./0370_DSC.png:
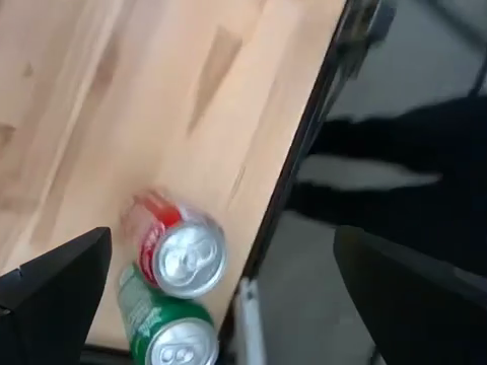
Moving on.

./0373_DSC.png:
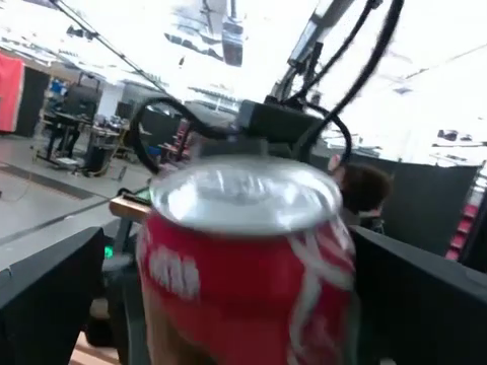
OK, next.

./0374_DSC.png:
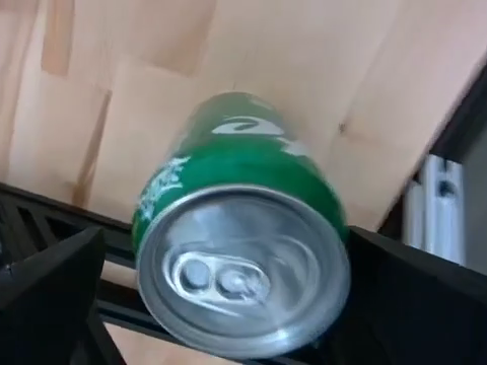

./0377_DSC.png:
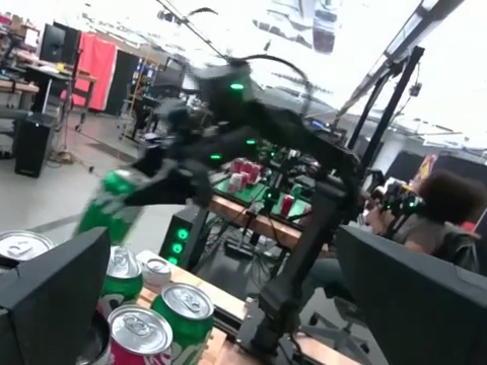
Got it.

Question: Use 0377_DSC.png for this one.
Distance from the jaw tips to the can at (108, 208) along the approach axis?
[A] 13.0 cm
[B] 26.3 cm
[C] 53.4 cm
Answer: B

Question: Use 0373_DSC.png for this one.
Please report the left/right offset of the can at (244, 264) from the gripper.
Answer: right by 0.2 cm

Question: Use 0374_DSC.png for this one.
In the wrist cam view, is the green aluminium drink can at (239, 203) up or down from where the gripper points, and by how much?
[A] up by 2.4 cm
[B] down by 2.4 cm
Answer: A

